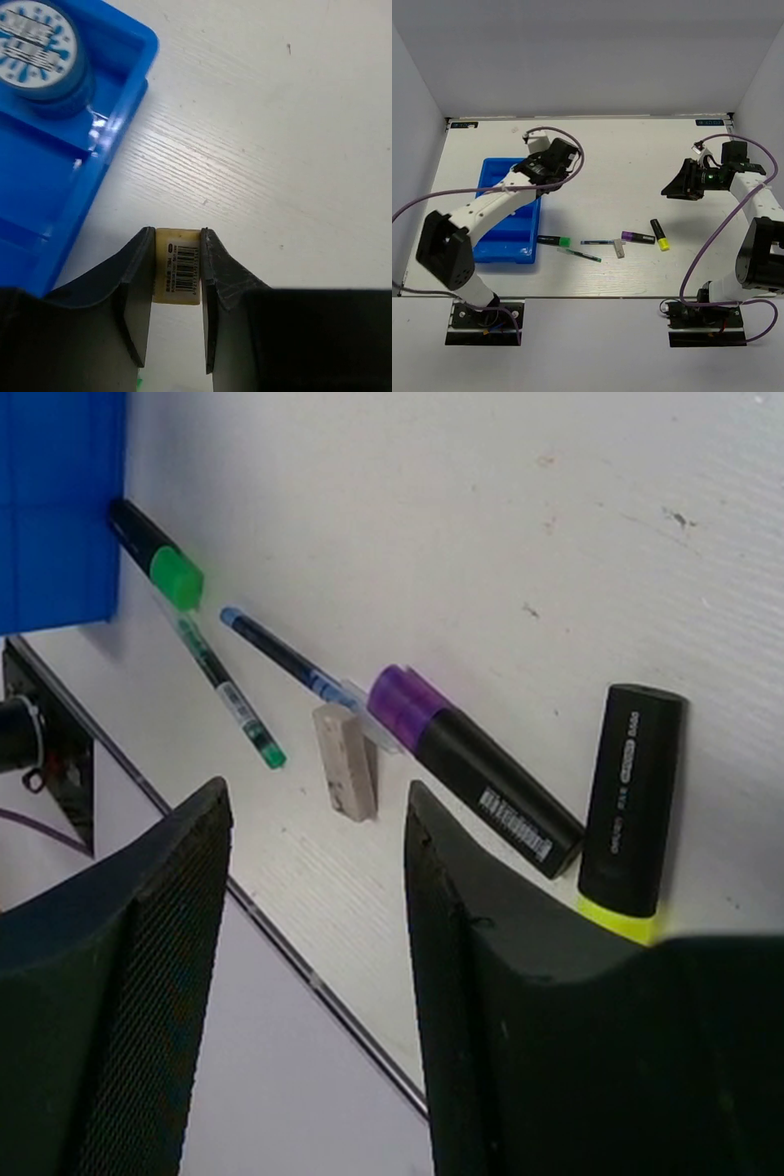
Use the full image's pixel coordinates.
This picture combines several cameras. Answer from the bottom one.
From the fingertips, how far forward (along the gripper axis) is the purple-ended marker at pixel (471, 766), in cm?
About 8.9 centimeters.
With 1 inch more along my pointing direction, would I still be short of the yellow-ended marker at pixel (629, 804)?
Yes.
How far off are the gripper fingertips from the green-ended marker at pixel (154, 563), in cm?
About 34.1 centimeters.
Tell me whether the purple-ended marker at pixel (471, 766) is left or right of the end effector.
Right.
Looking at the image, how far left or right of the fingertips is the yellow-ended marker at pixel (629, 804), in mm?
Right 94 millimeters.
